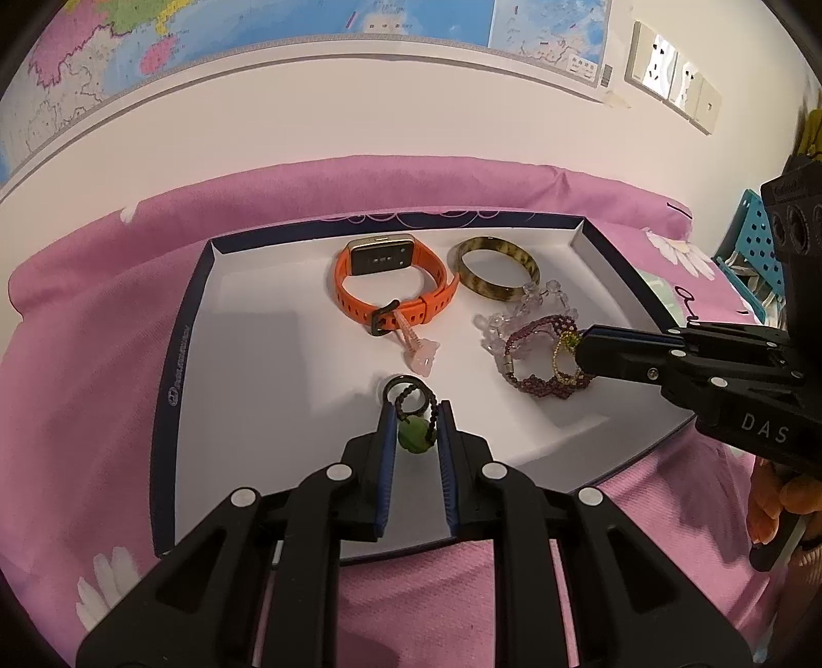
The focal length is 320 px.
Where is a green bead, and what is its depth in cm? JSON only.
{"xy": [412, 430], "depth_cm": 12.3}
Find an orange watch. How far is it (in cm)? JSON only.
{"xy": [389, 251], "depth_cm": 19.2}
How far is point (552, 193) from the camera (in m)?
0.292
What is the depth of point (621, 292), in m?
0.209
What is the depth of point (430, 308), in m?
0.168
